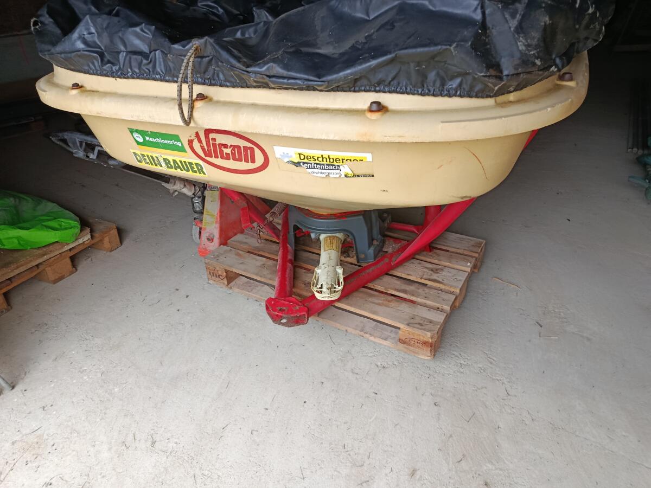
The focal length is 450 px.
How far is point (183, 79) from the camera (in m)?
1.167
